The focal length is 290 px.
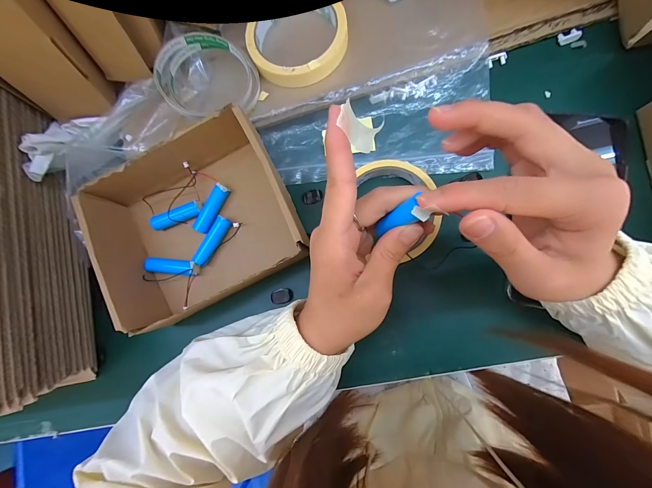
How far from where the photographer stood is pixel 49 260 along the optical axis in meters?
0.261

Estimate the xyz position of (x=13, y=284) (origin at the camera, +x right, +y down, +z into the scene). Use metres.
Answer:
(-0.242, 0.031, 0.226)

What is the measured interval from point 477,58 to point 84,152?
374mm

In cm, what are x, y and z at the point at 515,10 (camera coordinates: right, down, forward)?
(17.1, -21.2, 26.4)

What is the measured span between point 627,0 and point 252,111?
34.0cm

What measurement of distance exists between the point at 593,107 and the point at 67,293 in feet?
1.660

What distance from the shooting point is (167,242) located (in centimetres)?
31.5

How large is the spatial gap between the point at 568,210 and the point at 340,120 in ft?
0.378

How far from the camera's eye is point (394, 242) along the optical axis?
180mm

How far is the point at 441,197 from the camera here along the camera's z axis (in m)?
0.148

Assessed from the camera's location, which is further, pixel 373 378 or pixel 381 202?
pixel 373 378

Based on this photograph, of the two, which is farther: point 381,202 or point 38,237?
point 38,237

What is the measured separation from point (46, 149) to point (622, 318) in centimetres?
45.3

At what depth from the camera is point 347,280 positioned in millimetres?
173

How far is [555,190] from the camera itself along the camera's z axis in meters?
0.132

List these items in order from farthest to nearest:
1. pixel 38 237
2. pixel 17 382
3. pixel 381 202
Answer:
pixel 38 237 → pixel 17 382 → pixel 381 202

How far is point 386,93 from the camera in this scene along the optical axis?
282 millimetres

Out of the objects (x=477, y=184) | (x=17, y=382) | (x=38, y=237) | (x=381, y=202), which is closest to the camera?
(x=477, y=184)

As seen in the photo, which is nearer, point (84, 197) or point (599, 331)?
point (599, 331)

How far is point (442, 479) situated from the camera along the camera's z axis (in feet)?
0.686

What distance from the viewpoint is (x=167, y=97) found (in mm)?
262

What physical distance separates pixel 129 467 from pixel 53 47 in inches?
12.65

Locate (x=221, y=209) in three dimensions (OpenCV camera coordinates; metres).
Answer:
(-0.103, -0.034, 0.288)
